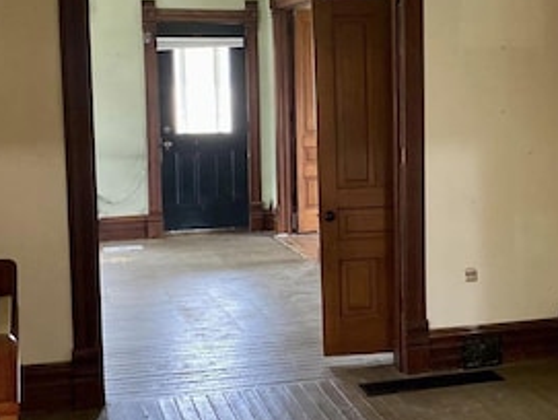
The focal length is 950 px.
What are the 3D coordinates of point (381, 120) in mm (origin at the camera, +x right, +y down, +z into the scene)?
(571, -496, 5231)

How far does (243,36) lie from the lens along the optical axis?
986 centimetres

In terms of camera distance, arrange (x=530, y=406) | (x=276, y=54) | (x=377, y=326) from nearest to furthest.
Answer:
1. (x=530, y=406)
2. (x=377, y=326)
3. (x=276, y=54)

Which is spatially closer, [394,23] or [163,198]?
[394,23]

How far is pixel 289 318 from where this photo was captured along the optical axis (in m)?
6.35

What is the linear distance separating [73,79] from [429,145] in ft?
6.02

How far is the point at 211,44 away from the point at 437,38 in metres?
5.21

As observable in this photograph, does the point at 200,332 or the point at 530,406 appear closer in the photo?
the point at 530,406

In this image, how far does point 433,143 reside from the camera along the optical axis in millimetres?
5009

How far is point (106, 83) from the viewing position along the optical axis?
9623 millimetres

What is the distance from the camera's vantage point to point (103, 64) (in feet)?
31.5

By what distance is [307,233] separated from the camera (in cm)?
951

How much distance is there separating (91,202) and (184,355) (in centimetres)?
136

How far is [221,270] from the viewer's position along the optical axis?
7983mm

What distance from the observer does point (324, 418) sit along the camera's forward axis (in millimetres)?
4488

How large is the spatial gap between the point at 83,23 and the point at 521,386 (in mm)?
2800

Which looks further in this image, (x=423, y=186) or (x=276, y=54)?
(x=276, y=54)

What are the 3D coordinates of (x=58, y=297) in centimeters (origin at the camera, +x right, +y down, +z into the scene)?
(-104, 41, 466)

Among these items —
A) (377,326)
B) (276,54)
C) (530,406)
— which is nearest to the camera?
(530,406)

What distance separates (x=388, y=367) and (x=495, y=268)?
31.4 inches

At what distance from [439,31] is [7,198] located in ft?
7.57

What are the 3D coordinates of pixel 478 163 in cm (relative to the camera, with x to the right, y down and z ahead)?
(108, -25, 508)

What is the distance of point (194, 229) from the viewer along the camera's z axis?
10029 mm
